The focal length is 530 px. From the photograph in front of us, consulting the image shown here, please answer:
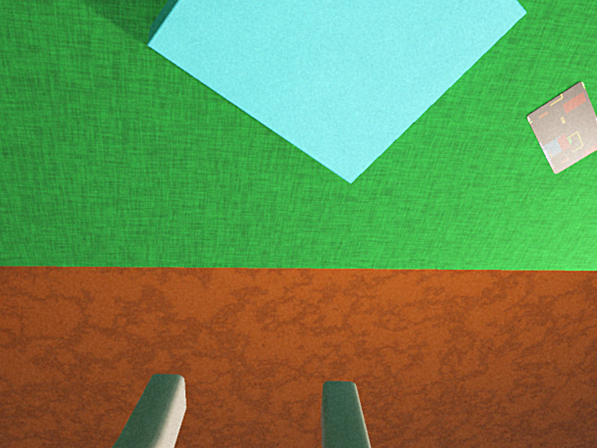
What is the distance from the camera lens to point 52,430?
2.145 metres

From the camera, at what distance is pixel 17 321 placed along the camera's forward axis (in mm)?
1730

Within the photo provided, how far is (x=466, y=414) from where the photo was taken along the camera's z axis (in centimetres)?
258.5

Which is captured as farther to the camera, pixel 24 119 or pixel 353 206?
pixel 353 206

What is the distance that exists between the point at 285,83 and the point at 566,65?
25.2cm

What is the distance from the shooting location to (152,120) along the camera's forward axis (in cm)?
43.3

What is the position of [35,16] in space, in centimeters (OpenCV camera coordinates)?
(-18.2, -14.4, 37.0)

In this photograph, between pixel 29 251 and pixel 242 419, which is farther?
pixel 242 419

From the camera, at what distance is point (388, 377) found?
227.9 centimetres

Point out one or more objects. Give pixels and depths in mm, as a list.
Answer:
- box (332, 56): 383 mm
- card (567, 127): 503 mm

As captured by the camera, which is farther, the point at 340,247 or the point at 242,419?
the point at 242,419

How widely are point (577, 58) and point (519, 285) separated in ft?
5.610

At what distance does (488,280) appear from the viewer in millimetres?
1972

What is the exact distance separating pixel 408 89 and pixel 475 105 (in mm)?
95

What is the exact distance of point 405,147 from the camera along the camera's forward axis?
0.489 meters

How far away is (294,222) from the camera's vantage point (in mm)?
525

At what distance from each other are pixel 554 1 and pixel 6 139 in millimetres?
448

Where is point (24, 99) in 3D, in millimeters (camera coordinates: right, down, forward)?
(-208, -95, 406)
